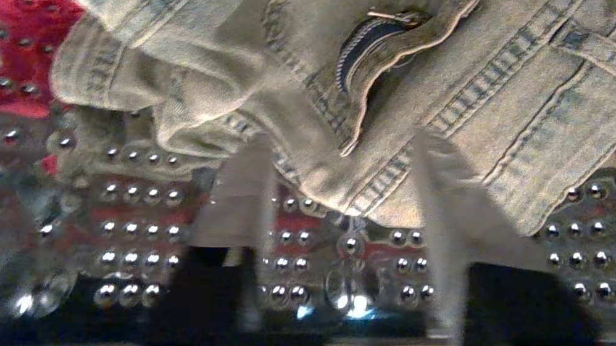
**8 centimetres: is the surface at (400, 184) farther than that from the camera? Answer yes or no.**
Yes.

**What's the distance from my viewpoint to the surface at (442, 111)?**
17.2 centimetres.

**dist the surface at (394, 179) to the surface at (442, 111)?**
3.7 centimetres.

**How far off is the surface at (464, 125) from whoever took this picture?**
17.3 centimetres.

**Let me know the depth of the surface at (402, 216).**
18.7 centimetres.

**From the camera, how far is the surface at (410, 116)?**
17.6 centimetres.

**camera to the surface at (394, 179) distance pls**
18.6 centimetres.

